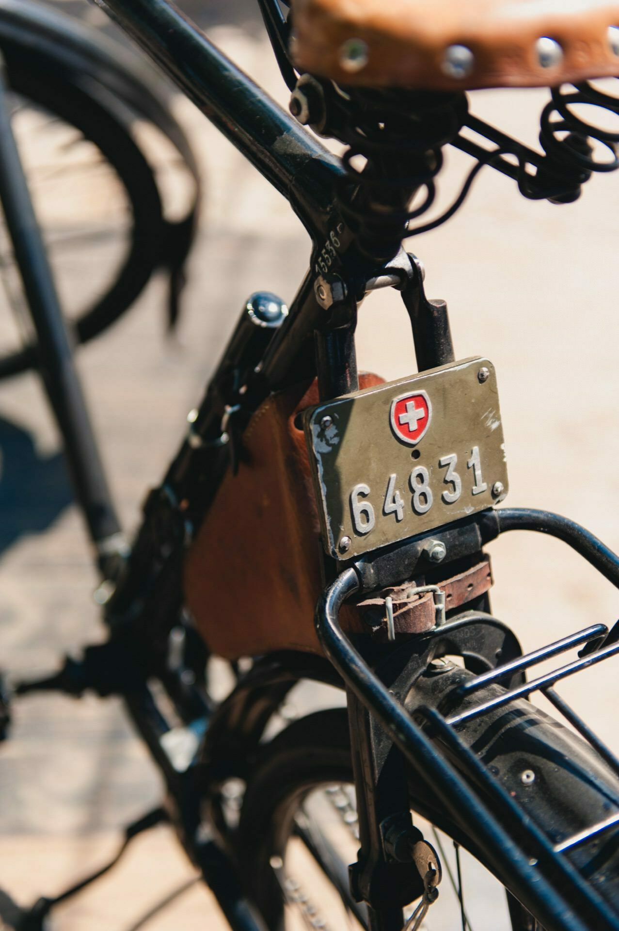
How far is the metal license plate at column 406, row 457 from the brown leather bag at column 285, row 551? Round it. About 14 cm.
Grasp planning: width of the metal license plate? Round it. About 12 cm.
